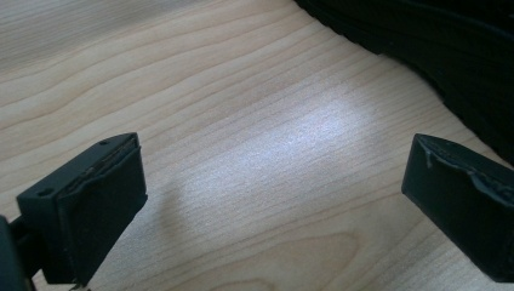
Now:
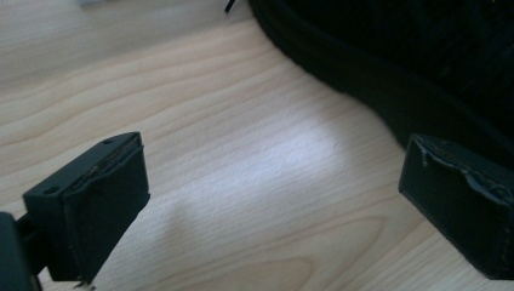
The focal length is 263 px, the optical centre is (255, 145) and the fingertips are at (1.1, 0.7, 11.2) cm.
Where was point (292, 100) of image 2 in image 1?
[323, 63]
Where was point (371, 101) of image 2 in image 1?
[414, 60]
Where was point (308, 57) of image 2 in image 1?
[338, 16]
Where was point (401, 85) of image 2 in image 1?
[457, 34]
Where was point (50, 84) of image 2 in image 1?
[62, 57]
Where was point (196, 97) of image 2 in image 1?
[218, 65]
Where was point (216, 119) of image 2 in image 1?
[241, 87]
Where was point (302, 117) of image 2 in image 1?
[335, 81]
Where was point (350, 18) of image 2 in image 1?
out of view
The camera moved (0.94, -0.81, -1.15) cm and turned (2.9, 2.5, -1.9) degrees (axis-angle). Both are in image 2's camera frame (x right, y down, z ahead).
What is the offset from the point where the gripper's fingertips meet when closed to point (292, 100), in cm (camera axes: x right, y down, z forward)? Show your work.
Match in image 1: (323, 63)
Lens distortion: small
With the camera's turn undone = (323, 63) rotated by (-2.9, -2.5, 1.9) degrees = (312, 80)
Disparity in x = 312 − 292 = 20 px
Pixels from centre = 312 − 255 = 57 px
Depth = (focal length × move right − pixels from centre × move ahead) / disparity = (263 × 0.94 − 57 × (-1.15)) / 20 = (247.22 − (-65.55)) / 20 = 312.77 / 20 = 15.6 cm
Right of the camera = (x − centre x) × depth / focal length = (292 − 255) × 15.6 / 263 = 2.2 cm
Down from the camera = (y − centre y) × depth / focal length = (100 − 145) × 15.6 / 263 = -2.7 cm
From the fingertips = (right, down, depth) − fingertips = (2.2, -2.7, 15.6) − (1.1, 0.7, 11.2) = (1.1, -3.4, 4.4) cm
If I closed now, would that point be between the fingertips? no
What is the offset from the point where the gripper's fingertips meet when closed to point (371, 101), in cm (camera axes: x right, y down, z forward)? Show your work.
Match in image 1: (414, 60)
Lens distortion: small
With the camera's turn undone = (414, 60) rotated by (-2.9, -2.5, 1.9) degrees = (399, 81)
Disparity in x = 399 − 371 = 28 px
Pixels from centre = 399 − 255 = 144 px
Depth = (focal length × move right − pixels from centre × move ahead) / disparity = (263 × 0.94 − 144 × (-1.15)) / 28 = (247.22 − (-165.6)) / 28 = 412.82 / 28 = 14.7 cm
Right of the camera = (x − centre x) × depth / focal length = (371 − 255) × 14.7 / 263 = 6.5 cm
Down from the camera = (y − centre y) × depth / focal length = (101 − 145) × 14.7 / 263 = -2.5 cm
From the fingertips = (right, down, depth) − fingertips = (6.5, -2.5, 14.7) − (1.1, 0.7, 11.2) = (5.4, -3.2, 3.5) cm
If I closed now, would that point be between the fingertips? no
